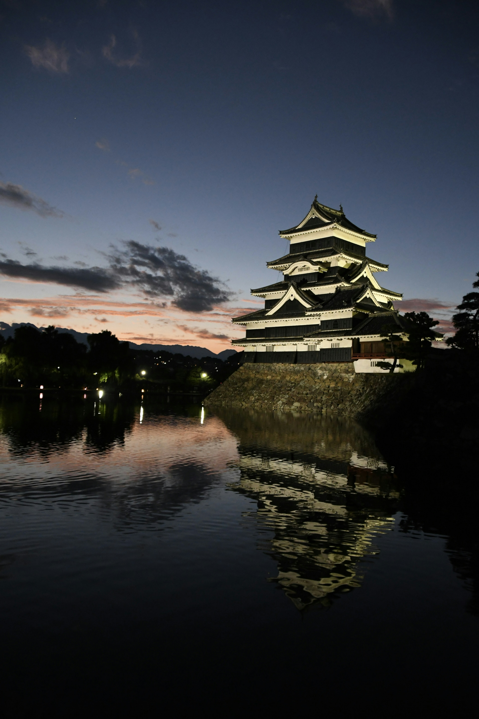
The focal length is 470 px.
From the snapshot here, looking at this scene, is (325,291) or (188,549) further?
(325,291)

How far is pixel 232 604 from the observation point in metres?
7.66

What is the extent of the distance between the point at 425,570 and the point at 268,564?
125 inches

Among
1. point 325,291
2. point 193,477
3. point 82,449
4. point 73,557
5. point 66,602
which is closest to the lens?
point 66,602

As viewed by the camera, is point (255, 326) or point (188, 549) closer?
point (188, 549)

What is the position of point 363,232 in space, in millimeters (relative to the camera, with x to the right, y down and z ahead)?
(17289, -17689, 65062)

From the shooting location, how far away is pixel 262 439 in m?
28.3

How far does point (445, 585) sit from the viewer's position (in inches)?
345

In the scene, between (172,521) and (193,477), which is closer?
(172,521)

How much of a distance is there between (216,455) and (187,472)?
4.18m

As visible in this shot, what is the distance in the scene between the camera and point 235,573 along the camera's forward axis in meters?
8.84

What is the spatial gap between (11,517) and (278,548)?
6.74 metres

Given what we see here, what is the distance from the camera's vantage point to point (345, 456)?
22.5 meters

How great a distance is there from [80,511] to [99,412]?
39.0m

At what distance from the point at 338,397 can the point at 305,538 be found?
134ft

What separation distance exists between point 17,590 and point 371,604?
19.5 feet

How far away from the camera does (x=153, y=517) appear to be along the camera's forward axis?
40.4 feet

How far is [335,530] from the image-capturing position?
1152 centimetres

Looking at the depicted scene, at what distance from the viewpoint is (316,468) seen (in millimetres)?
19406

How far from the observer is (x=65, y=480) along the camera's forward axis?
16078mm

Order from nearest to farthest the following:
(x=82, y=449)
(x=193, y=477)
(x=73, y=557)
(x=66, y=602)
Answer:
1. (x=66, y=602)
2. (x=73, y=557)
3. (x=193, y=477)
4. (x=82, y=449)

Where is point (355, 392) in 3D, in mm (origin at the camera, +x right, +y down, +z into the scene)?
(12419, 3536, 49844)

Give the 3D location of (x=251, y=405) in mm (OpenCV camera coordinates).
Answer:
(1492, 5741, 58469)
